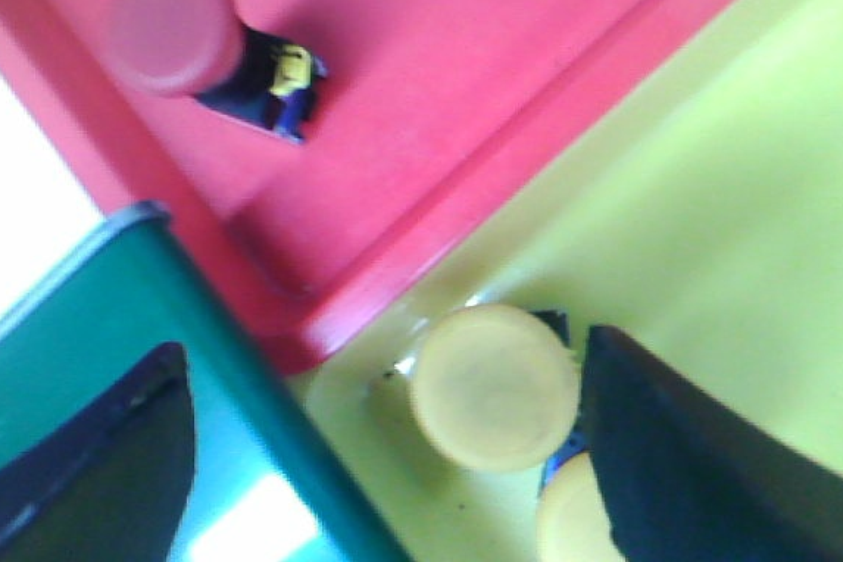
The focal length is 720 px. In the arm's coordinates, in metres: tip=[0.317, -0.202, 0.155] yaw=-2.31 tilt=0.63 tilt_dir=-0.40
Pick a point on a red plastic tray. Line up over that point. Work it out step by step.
Red plastic tray: at (486, 2)
Spot straight below the gripper: (452, 380)
Gap right in the picture ~ 0.007 m
Gap up in the picture ~ 0.127 m
Picture right, in the arm's axes = (cos(yaw), sin(yaw)) = (cos(-2.31), sin(-2.31)) = (-0.674, -0.739)
Picture up, in the arm's axes = (-sin(yaw), cos(yaw)) = (0.739, -0.674)
Move = gap right * picture right + gap up * picture up = 0.007 * (-0.674, -0.739) + 0.127 * (0.739, -0.674) = (0.089, -0.091) m
Target = tip + move = (0.317, -0.202) + (0.089, -0.091) = (0.406, -0.293) m
Distance to move = sqrt(0.089**2 + (-0.091)**2) = 0.127 m
Lined up before the move (within 0.02 m)? 0.127 >= 0.02, so no
